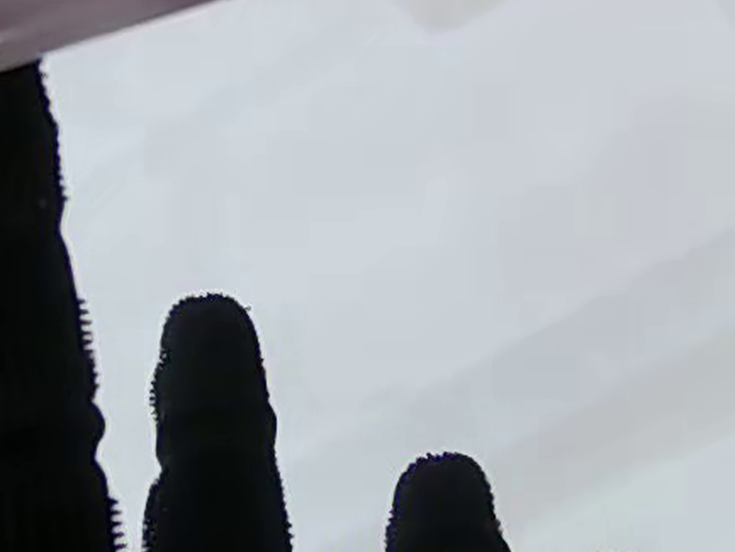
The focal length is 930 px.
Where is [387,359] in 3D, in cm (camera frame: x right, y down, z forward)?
(0.8, 4.3, 50.6)

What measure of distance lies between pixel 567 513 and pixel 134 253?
0.265 metres

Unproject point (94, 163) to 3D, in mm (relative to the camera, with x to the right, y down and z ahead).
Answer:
(-149, -61, 488)

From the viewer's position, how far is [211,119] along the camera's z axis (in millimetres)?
482

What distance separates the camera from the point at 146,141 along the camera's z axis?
48.4 cm

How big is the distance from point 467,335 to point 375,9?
174 mm

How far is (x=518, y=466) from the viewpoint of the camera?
509mm

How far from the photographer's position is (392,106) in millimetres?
480

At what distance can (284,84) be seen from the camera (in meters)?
0.478

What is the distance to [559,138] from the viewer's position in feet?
1.560

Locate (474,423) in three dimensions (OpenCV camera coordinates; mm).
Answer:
(53, 76, 507)

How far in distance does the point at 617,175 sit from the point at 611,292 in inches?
2.29

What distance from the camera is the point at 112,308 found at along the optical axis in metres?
0.510

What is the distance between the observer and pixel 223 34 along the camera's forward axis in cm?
47.0

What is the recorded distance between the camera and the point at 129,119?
1.577 ft

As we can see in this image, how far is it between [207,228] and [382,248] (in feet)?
0.308

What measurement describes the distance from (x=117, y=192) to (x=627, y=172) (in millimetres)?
259
